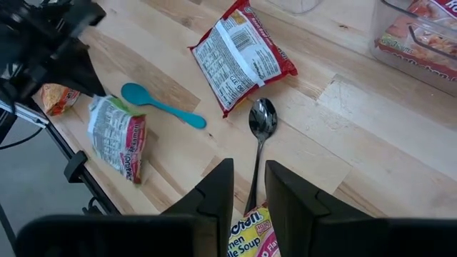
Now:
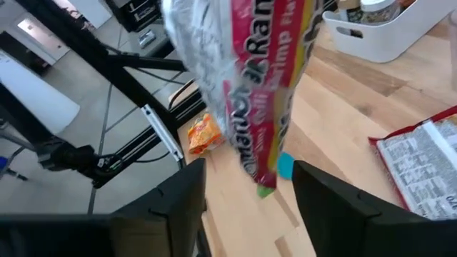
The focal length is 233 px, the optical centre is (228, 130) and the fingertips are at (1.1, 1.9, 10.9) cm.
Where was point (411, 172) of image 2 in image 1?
[212, 66]
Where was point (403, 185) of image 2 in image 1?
[210, 79]
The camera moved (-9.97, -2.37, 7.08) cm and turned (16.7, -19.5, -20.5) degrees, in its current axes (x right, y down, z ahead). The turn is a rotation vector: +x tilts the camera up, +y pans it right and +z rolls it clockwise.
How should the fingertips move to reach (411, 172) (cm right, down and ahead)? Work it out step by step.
In image 1: (212, 66)
Lens distortion: small
Without the rotation = (212, 66) rotated by (-16.7, 19.5, 20.5) degrees = (303, 146)
Parallax in x = 303 - 411 = -108 px
Pixels from centre = 303 - 228 = 75 px
Depth = (focal length * move right - pixels from centre * move ahead) / parallax = (233 * (-9.97) - 75 * 7.08) / (-108) = (-2323.01 - 531) / (-108) = -2854.01 / (-108) = 26.4 cm
Right of the camera: about 21.0 cm
Down from the camera: about 4.9 cm
From the fingertips = (right, down, depth) - fingertips = (21.0, 4.9, 26.4) - (1.1, 1.9, 10.9) = (19.9, 3.0, 15.5) cm
Between the fingers? no
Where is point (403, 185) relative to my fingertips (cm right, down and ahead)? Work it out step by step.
In image 1: (210, 79)
Lens distortion: small
Without the rotation = (210, 79) rotated by (-16.7, 19.5, 20.5) degrees = (297, 158)
Parallax in x = 297 - 403 = -106 px
Pixels from centre = 297 - 228 = 69 px
Depth = (focal length * move right - pixels from centre * move ahead) / parallax = (233 * (-9.97) - 69 * 7.08) / (-106) = (-2323.01 - 488.52) / (-106) = -2811.53 / (-106) = 26.5 cm
Right of the camera: about 20.0 cm
Down from the camera: about 6.4 cm
From the fingertips = (right, down, depth) - fingertips = (20.0, 6.4, 26.5) - (1.1, 1.9, 10.9) = (18.9, 4.5, 15.6) cm
Between the fingers? no
